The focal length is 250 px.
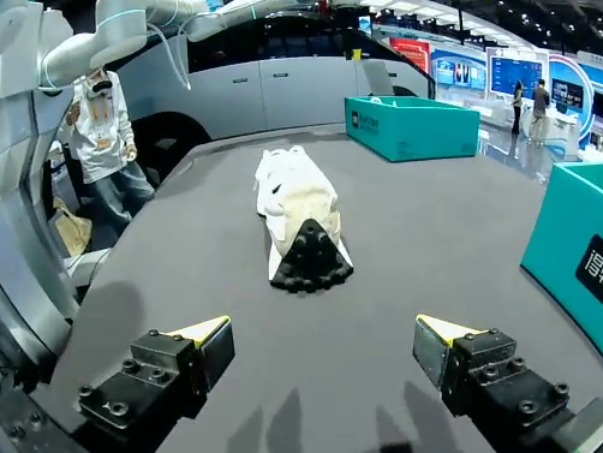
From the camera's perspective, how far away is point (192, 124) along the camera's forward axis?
2.346 metres

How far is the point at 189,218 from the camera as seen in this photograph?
0.447 m

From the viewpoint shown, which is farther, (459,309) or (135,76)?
(135,76)

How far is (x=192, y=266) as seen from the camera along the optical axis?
1.053 ft

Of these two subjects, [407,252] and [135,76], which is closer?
[407,252]

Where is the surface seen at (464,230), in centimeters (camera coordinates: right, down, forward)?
(23.7, 0.5, 31.8)

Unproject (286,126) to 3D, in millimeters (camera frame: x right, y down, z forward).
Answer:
(-174, -1061, 2574)

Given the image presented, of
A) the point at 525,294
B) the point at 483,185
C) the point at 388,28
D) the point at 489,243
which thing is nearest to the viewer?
the point at 525,294

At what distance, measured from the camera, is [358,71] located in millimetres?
2391

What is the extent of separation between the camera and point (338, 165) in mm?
594

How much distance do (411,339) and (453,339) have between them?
14.9 centimetres

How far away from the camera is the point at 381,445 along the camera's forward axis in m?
0.120

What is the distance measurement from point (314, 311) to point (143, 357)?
188 millimetres

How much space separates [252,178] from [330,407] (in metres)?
0.510

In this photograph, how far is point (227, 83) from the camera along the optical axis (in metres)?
2.238

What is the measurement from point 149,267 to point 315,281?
0.251m

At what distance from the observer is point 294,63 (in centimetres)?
225.7

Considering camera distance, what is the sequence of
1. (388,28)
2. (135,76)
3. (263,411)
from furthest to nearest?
(388,28)
(135,76)
(263,411)

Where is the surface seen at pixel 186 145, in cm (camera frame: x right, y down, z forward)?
(-123.0, -84.9, 242.4)

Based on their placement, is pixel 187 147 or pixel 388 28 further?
pixel 388 28

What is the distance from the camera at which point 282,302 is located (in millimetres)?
254

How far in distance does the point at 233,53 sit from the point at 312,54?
846 millimetres

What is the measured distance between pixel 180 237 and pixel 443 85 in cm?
669.6
